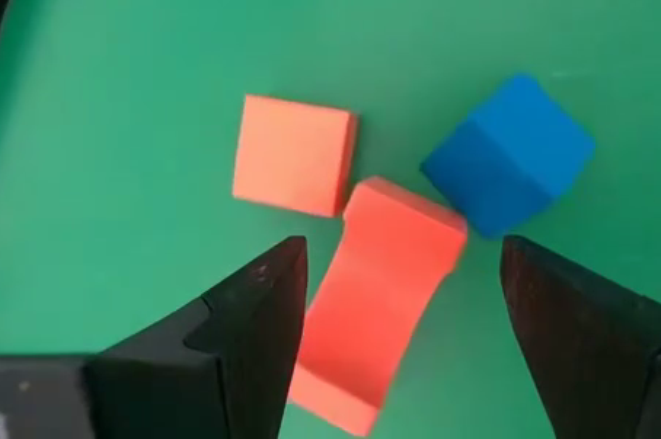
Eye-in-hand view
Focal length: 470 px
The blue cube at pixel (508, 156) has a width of 0.037 m.
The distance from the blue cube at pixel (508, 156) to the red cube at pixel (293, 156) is 0.057 m.
